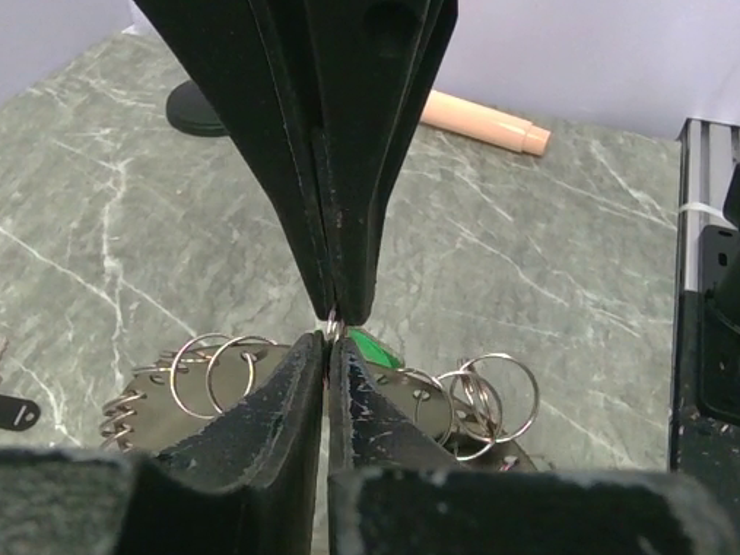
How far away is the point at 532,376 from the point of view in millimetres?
441

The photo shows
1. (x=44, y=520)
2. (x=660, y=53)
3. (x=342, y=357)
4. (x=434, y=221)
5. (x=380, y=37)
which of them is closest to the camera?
(x=44, y=520)

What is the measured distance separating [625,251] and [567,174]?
0.368 ft

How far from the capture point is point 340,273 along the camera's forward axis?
13.4 cm

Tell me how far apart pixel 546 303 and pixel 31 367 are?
1.250 ft

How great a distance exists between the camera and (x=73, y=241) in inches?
20.79

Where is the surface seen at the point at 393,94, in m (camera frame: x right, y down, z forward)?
(0.004, -0.029, 0.100)

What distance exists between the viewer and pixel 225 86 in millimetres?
101

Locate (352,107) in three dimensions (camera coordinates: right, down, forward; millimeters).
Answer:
(-3, -27, 102)

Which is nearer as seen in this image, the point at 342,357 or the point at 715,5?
the point at 342,357

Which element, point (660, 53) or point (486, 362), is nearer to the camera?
point (486, 362)

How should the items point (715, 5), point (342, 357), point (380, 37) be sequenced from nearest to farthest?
point (380, 37) < point (342, 357) < point (715, 5)

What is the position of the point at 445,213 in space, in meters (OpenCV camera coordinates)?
(0.067, -0.056, 0.565)

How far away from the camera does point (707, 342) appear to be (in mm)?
449

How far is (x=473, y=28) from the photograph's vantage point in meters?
0.694

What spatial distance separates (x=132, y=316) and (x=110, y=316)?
1.7 cm

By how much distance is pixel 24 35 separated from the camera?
2.257 feet

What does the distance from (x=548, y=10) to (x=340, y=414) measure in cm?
66.2

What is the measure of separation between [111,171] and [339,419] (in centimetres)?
57.4

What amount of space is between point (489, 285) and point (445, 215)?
90mm

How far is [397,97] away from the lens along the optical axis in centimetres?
10.0

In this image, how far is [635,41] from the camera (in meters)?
0.647

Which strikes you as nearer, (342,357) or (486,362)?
(342,357)
